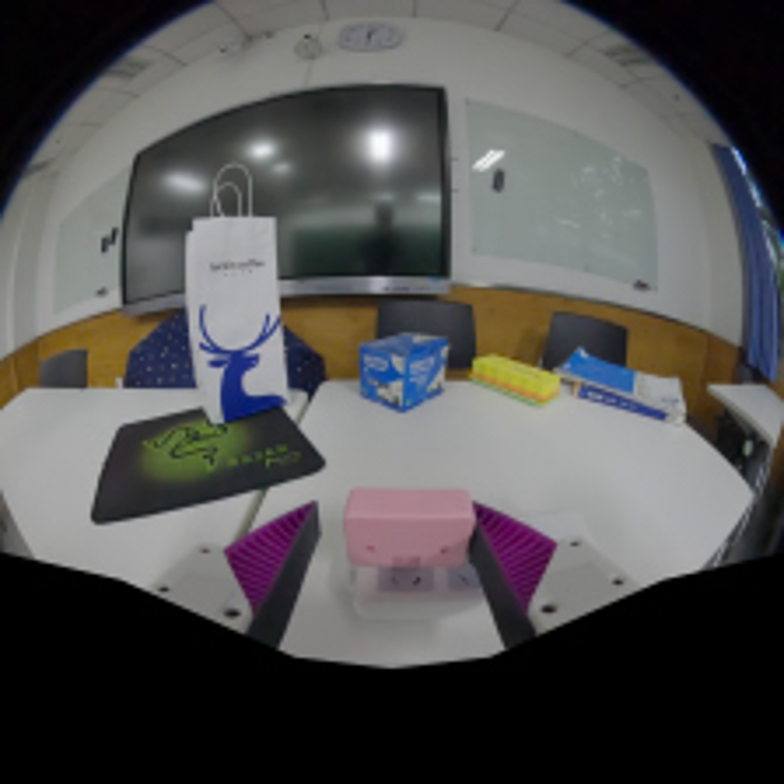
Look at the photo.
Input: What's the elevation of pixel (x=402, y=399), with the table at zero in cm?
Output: 2.2
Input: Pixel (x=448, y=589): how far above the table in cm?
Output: 3.1
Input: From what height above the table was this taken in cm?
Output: 19.6
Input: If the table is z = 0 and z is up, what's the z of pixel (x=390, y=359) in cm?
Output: 7.5
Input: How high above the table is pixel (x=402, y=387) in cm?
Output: 4.0
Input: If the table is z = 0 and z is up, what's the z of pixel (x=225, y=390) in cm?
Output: 5.3
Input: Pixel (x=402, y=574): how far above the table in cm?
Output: 3.1
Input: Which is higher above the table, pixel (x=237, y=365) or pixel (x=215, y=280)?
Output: pixel (x=215, y=280)
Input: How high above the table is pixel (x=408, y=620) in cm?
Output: 0.0
